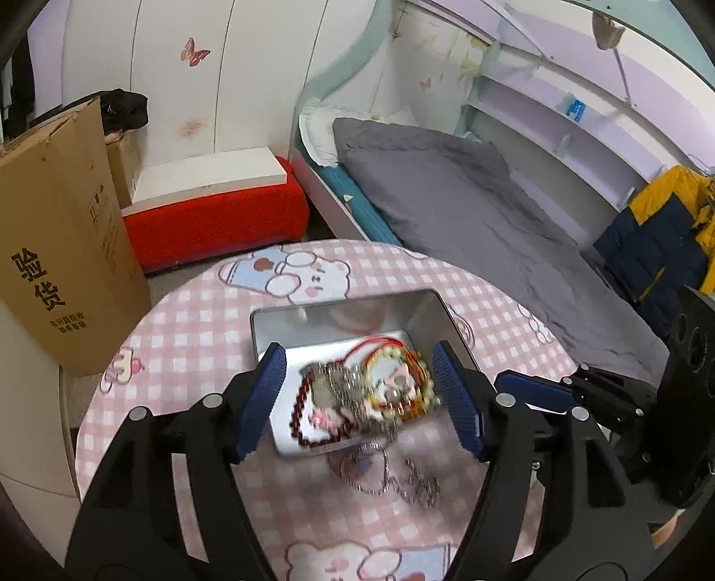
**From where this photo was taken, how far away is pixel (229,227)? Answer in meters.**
0.996

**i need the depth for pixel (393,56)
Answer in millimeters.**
1077

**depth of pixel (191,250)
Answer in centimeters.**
95.6

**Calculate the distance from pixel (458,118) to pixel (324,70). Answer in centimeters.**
102.3

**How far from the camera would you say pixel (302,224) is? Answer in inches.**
47.4

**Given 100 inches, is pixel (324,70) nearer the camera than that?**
Yes

